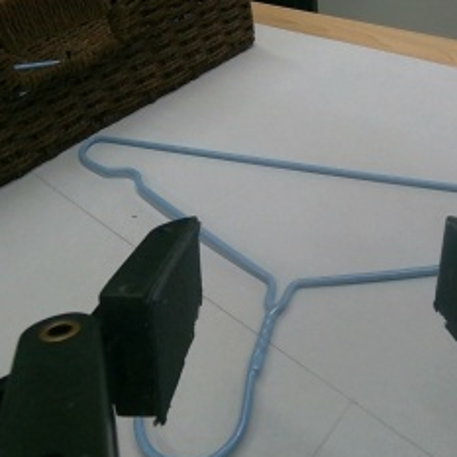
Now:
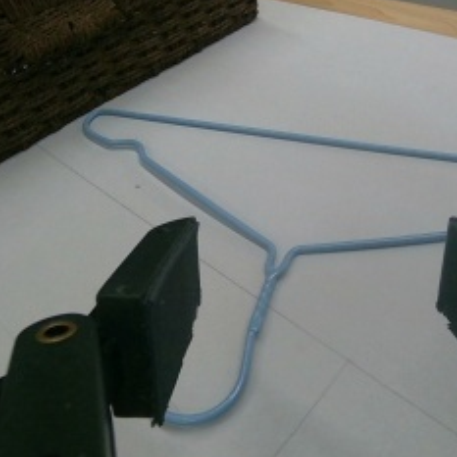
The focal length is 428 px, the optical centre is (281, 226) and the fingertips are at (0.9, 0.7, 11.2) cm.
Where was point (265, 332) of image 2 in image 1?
[267, 370]
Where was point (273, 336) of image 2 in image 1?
[275, 374]
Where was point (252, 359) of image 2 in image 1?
[253, 401]
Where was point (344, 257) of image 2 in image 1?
[345, 291]
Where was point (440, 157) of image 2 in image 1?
[438, 187]
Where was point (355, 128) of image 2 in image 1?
[354, 157]
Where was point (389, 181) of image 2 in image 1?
[388, 212]
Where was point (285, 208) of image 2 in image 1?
[284, 240]
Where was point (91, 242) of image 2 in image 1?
[86, 274]
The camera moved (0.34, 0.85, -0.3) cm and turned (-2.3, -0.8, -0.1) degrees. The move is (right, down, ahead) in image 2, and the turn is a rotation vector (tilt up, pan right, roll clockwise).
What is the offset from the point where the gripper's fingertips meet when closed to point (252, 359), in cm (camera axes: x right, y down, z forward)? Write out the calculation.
Same point in image 1: (253, 401)
Lens distortion: small
Corrected for the turn = (253, 401) rotated by (2.3, 0.8, 0.1) degrees = (259, 381)
Shift in y = 381 - 359 = 22 px
Pixels from centre = 381 - 226 = 155 px
Depth = (focal length * move down - pixels from centre * move ahead) / shift = (428 * 0.85 - 155 * (-0.3)) / 22 = (363.8 - (-46.5)) / 22 = 410.3 / 22 = 18.7 cm
Right of the camera = (x - centre x) * depth / focal length = (252 - 281) * 18.7 / 428 = -1.3 cm
Down from the camera = (y - centre y) * depth / focal length = (359 - 226) * 18.7 / 428 = 5.8 cm
Offset = (right, down, depth) - fingertips = (-1.3, 5.8, 18.7) - (0.9, 0.7, 11.2) = (-2.2, 5.1, 7.5) cm
Between the fingers? no
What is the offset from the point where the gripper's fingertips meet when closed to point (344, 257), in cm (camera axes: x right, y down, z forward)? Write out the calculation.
Same point in image 1: (345, 291)
Lens distortion: small
Corrected for the turn = (345, 291) rotated by (2.3, 0.8, 0.1) degrees = (351, 274)
Shift in y = 274 - 257 = 17 px
Pixels from centre = 274 - 226 = 48 px
Depth = (focal length * move down - pixels from centre * move ahead) / shift = (428 * 0.85 - 48 * (-0.3)) / 17 = (363.8 - (-14.4)) / 17 = 378.2 / 17 = 22.2 cm
Right of the camera = (x - centre x) * depth / focal length = (344 - 281) * 22.2 / 428 = 3.3 cm
Down from the camera = (y - centre y) * depth / focal length = (257 - 226) * 22.2 / 428 = 1.6 cm
Offset = (right, down, depth) - fingertips = (3.3, 1.6, 22.2) - (0.9, 0.7, 11.2) = (2.4, 0.9, 11.0) cm
Between the fingers? no
